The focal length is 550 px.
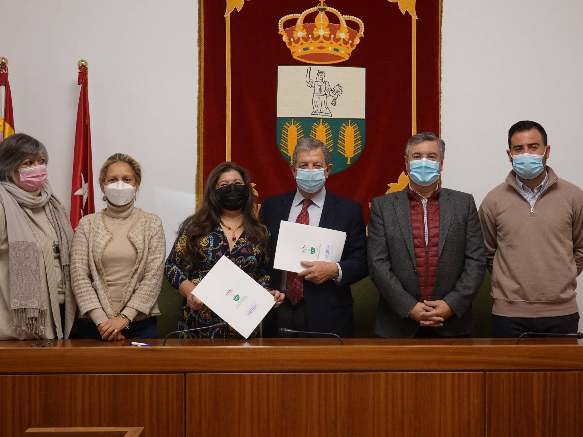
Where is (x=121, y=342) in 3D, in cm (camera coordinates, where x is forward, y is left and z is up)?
(214, 65, -48)

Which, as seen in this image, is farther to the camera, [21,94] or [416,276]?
[21,94]

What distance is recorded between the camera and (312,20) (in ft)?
11.9

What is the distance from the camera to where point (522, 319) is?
7.87ft

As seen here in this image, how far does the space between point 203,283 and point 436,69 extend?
2325 mm

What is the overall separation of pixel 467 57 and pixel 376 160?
0.95m

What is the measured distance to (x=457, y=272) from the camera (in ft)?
8.11

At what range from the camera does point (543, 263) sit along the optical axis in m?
2.40

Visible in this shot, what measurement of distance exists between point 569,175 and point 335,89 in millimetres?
1704

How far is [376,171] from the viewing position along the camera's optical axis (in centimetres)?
357

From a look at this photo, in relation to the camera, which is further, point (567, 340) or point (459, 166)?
point (459, 166)

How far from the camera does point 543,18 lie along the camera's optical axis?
365 cm

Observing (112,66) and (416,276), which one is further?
(112,66)

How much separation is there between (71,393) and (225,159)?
2000 millimetres

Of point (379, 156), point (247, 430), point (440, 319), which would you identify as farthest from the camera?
point (379, 156)

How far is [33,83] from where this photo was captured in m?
3.66

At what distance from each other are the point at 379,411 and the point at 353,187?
1912mm

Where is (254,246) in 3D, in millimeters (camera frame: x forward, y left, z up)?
(2490, 168, -129)

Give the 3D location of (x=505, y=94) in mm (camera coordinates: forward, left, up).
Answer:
(3636, -1453, 843)

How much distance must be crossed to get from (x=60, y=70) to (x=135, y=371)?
97.8 inches

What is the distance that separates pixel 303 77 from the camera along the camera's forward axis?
3.62 metres

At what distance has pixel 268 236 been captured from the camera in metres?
2.57

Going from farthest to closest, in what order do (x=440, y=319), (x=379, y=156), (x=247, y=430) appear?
(x=379, y=156)
(x=440, y=319)
(x=247, y=430)
